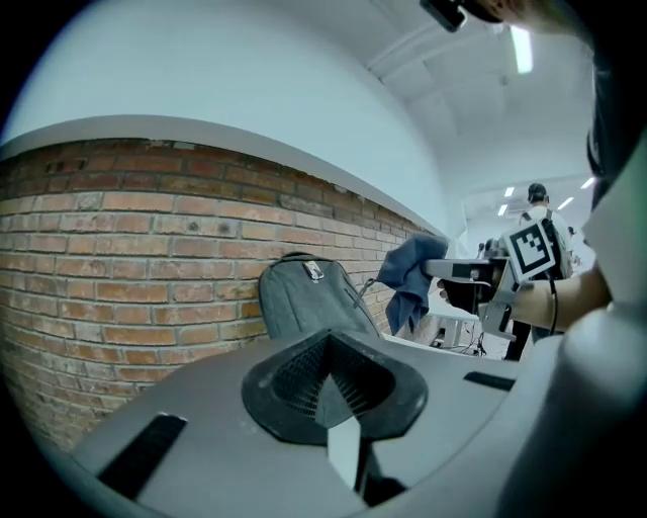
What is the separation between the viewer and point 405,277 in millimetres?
228

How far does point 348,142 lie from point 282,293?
1.863ft

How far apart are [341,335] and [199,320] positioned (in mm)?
427

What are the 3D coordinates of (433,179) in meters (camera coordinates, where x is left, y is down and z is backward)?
(-1.049, -0.765, -1.210)

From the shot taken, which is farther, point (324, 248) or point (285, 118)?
point (324, 248)

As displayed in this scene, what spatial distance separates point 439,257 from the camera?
20.7 cm

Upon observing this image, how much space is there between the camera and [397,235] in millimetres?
975

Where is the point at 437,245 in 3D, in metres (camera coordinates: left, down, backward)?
(-0.175, -0.019, -0.207)

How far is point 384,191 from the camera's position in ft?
2.05

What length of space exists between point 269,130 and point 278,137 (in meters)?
0.03

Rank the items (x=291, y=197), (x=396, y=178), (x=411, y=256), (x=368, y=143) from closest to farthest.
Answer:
(x=411, y=256) < (x=291, y=197) < (x=368, y=143) < (x=396, y=178)

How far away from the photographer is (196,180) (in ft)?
1.05

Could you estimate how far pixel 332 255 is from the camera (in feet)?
2.00

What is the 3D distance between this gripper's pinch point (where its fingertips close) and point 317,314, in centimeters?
23.2

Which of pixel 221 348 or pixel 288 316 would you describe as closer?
pixel 288 316

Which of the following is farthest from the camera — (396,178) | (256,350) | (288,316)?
(396,178)

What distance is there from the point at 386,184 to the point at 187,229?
2.521ft

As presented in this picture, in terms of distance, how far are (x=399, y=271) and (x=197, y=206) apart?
0.50 meters

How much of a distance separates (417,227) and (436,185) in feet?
1.84

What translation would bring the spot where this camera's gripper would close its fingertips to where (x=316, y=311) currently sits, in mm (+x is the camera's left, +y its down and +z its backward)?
(29, 69, -225)

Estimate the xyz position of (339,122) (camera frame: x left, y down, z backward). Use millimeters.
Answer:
(-49, -508, -460)

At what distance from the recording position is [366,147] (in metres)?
0.55

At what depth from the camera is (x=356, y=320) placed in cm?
34.1

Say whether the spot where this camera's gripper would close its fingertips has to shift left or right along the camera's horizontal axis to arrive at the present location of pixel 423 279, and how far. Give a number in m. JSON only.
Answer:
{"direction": "right", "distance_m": 0.146}

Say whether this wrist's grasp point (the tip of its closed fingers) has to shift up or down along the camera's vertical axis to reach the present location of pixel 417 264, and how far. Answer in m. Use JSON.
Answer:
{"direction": "up", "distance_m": 0.042}

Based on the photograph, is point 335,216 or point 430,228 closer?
point 335,216

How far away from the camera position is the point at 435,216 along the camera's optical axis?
116.4 cm
